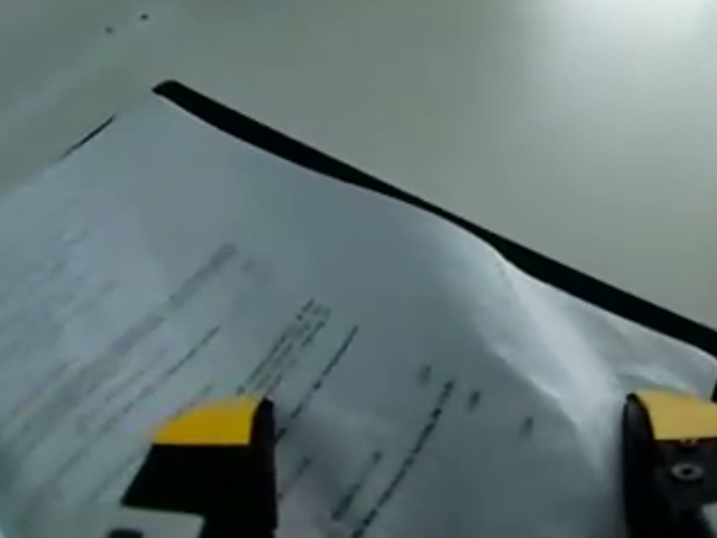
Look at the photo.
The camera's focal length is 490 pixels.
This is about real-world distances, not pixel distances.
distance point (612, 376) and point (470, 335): 4.3 cm
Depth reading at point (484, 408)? 12.1 cm
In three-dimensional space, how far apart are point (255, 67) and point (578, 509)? 26.6 cm
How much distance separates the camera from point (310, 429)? 12.8 cm
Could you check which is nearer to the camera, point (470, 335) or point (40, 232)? point (470, 335)
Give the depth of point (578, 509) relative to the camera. 9.9 cm
